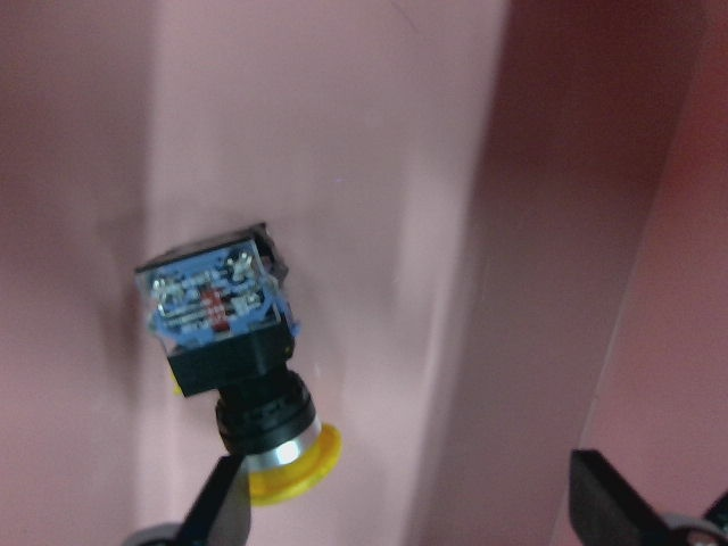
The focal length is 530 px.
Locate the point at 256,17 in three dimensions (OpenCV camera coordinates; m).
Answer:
(-0.031, -0.073, 0.149)

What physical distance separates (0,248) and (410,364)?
0.442 ft

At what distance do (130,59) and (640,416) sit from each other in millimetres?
206

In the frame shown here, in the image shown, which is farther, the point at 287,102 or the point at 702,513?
the point at 702,513

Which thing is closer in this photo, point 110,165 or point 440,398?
point 110,165

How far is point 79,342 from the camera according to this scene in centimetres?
17.1

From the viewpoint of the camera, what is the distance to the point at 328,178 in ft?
0.535

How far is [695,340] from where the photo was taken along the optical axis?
6.80 inches

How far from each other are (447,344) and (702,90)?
11.2cm

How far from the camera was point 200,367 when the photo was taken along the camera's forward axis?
0.144 metres

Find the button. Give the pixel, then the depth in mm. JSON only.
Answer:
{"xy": [226, 330], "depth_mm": 142}

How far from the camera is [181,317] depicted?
14.0cm

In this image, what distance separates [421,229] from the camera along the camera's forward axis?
0.170 metres

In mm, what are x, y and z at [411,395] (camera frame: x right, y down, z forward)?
(16, 42, 186)

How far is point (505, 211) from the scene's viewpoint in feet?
0.559

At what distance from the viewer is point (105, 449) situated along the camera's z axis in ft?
0.598
